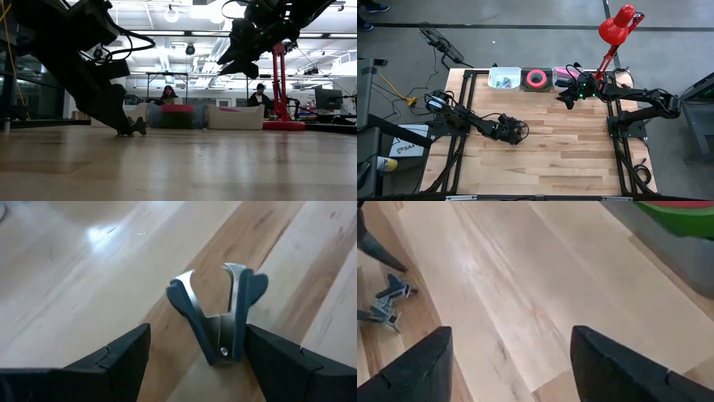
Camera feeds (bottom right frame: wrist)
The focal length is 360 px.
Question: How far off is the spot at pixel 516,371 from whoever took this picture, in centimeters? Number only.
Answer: 29.0

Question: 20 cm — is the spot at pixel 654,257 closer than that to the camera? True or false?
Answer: False.

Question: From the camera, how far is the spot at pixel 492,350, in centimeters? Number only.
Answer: 30.5

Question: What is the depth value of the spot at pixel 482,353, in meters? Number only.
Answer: 0.308

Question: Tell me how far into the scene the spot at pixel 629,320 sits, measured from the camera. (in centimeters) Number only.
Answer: 28.2

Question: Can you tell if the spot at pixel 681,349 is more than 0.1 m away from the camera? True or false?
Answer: True.

